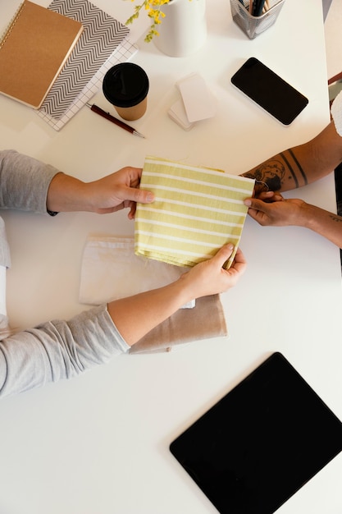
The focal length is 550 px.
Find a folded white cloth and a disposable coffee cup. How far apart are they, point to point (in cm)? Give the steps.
Folded white cloth: pixel (120, 271), depth: about 105.5 cm
Disposable coffee cup: pixel (127, 89), depth: about 101.0 cm
Gap in the image plane: about 33.3 cm
Depth gap = 105.5 - 101.0 = 4.5 cm
Distance = sqrt(gap in the image plane^2 + depth gap^2) = sqrt(33.3^2 + 4.5^2) = 33.6 cm
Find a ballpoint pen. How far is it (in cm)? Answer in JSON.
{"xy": [113, 120], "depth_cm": 109.9}
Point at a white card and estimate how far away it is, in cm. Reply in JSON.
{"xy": [196, 98], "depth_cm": 108.9}
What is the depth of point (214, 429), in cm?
101.8
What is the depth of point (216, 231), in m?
0.963
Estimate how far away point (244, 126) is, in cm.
109.2
